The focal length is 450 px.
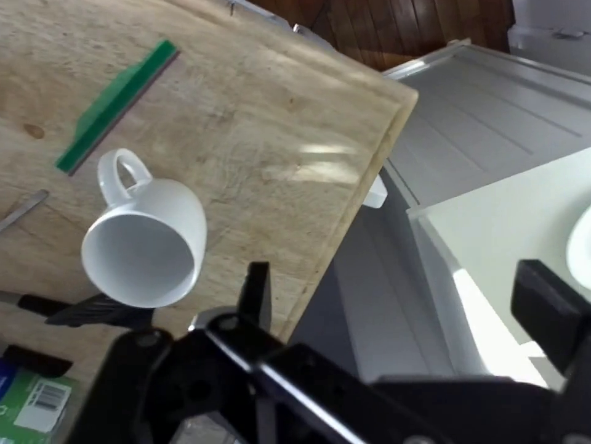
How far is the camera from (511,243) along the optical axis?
1.954ft

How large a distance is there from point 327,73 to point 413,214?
23.9cm

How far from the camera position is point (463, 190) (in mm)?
569

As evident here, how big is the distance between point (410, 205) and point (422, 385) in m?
0.520

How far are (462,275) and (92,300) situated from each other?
0.422 meters

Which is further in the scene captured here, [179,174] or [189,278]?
[179,174]

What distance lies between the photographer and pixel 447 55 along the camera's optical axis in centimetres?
121.0

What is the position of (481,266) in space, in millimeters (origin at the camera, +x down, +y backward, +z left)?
(60, -608, -254)

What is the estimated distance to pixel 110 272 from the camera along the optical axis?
396 mm

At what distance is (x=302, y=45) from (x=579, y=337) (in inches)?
13.77

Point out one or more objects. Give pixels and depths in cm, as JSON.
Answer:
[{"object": "green-edged bag", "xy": [120, 108], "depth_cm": 42.4}]

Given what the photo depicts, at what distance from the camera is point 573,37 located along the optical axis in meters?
1.031

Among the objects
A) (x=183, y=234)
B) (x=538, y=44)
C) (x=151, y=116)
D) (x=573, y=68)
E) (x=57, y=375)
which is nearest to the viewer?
(x=183, y=234)

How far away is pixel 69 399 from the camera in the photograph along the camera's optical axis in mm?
563

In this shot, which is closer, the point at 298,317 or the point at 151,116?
the point at 151,116

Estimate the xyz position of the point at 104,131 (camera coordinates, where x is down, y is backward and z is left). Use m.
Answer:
(-0.086, -0.434, 0.180)

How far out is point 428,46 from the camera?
1.303 m

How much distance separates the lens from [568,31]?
41.18 inches
